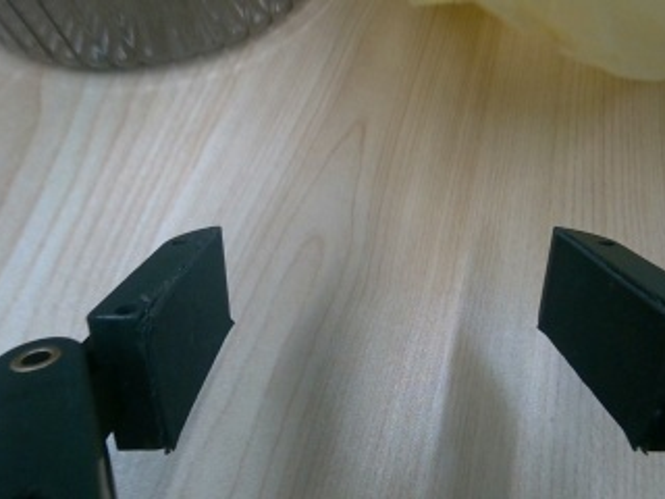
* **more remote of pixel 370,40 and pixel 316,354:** pixel 370,40
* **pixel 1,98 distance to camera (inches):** 6.7
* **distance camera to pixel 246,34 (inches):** 7.1
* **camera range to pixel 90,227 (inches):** 5.6
